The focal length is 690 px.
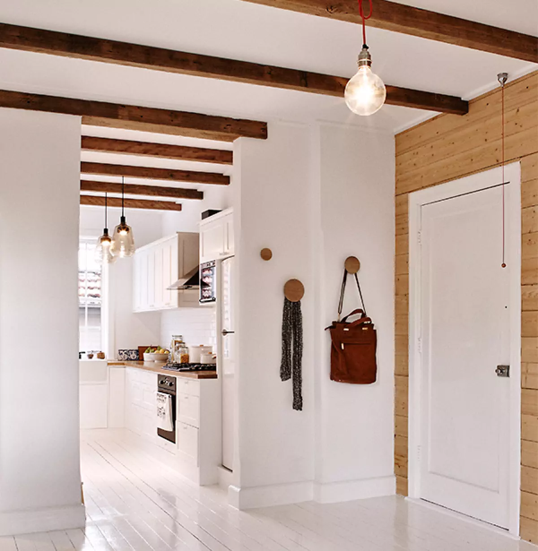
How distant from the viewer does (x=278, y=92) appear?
15.6 feet

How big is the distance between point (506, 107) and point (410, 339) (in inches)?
72.8

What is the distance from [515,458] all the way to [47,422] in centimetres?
303

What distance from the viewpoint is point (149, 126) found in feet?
16.5

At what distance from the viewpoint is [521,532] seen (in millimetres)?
4234

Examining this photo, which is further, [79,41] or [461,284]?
[461,284]

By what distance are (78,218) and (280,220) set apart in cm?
154

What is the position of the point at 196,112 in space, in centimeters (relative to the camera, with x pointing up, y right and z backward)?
(123, -54, -516)

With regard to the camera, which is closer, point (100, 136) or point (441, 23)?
point (441, 23)

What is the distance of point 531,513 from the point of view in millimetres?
4168

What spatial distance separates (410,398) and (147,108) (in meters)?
2.95

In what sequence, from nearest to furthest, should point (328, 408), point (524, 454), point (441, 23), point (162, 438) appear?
point (441, 23) < point (524, 454) < point (328, 408) < point (162, 438)

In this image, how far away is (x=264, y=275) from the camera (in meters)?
5.28

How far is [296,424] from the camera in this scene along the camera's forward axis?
17.4 feet

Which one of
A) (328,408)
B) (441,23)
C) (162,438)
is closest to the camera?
(441,23)

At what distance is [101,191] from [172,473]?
128 inches

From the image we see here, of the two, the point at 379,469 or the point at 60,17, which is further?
the point at 379,469

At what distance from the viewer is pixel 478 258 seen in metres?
4.70

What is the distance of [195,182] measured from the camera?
281 inches

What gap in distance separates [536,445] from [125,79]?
11.4 ft

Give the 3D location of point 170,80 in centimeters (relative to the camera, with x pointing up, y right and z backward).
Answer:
(128, -65, -451)

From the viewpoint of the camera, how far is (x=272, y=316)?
5285 millimetres

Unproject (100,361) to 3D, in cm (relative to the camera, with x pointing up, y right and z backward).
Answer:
(-107, -209, -852)
